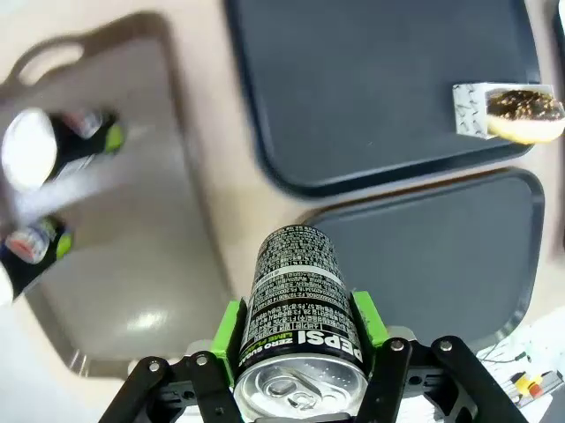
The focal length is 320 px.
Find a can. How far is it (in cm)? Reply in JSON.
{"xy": [301, 356], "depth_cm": 9.9}
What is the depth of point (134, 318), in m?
0.345
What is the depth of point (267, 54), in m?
0.261
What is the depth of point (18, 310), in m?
0.344
